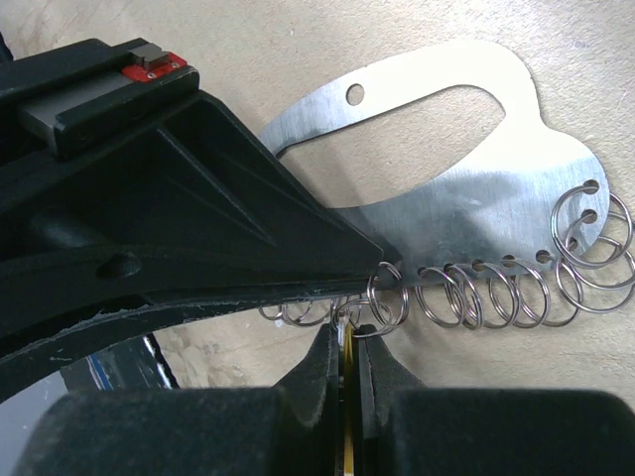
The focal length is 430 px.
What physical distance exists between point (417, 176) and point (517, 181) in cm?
3.5

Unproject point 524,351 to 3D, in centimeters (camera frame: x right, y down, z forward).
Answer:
(7.0, 3.8, 13.9)

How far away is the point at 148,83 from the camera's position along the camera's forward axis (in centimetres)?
12.6

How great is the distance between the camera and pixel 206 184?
5.15 inches

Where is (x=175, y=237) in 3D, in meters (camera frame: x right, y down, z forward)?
(-0.039, 0.000, 0.123)

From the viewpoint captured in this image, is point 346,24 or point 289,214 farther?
point 346,24

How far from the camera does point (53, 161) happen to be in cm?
10.8

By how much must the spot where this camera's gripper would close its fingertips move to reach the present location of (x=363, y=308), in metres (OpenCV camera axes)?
(0.007, 0.001, 0.027)

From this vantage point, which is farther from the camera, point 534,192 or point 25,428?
point 25,428

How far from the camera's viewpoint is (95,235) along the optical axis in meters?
0.10

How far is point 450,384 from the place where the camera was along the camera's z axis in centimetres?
15.6

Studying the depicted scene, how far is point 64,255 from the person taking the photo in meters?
0.10

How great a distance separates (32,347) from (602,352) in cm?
15.8

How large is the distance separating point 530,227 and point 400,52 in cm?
7.7

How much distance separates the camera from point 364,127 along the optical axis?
165 mm

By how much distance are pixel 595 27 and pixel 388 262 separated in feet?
0.33

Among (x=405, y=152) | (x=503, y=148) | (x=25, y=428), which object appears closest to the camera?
(x=503, y=148)

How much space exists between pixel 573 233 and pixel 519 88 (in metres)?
0.05

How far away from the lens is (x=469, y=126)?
0.14 metres

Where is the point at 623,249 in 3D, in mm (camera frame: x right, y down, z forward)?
(90, 3, 118)

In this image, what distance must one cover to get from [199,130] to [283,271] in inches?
2.19

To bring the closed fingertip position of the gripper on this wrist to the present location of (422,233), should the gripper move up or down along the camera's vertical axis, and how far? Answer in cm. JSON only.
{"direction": "up", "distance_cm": 3.0}

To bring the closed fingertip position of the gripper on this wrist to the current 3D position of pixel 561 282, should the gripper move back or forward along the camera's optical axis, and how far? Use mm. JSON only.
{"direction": "back", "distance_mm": 18}

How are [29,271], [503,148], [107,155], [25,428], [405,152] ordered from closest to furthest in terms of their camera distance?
[29,271] → [107,155] → [503,148] → [405,152] → [25,428]

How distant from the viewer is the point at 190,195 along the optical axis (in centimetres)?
13.4

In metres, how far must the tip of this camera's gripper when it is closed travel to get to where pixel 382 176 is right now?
0.06

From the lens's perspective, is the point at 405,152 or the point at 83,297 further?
the point at 405,152
